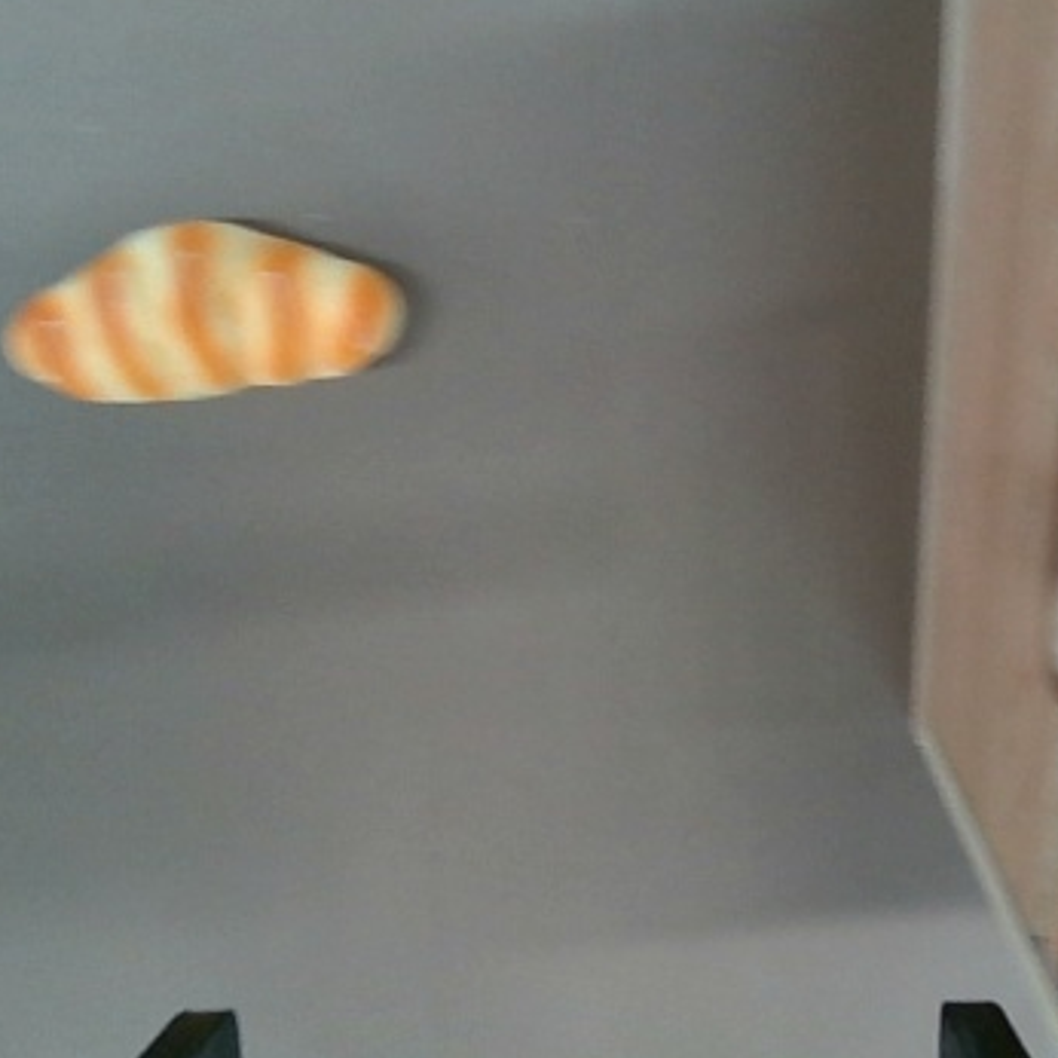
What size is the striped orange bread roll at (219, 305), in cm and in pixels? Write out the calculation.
Actual size ≈ 14.0 cm
Edge pixels: (5, 336), (390, 281)
Size in pixels = sqrt((390 - 5)^2 + (336 - 281)^2) = 389 px
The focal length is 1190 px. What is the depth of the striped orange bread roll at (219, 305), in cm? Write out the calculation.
Distance from the camera = focal length * actual size / size in pixels = 1190 * 14.0 / 389 = 42.8 cm
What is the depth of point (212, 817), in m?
0.544
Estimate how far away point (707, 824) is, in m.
0.559
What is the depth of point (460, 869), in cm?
56.3
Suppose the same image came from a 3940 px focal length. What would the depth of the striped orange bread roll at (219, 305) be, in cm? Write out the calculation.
Distance from the camera = focal length * actual size / size in pixels = 3940 * 14.0 / 389 = 141.8 cm
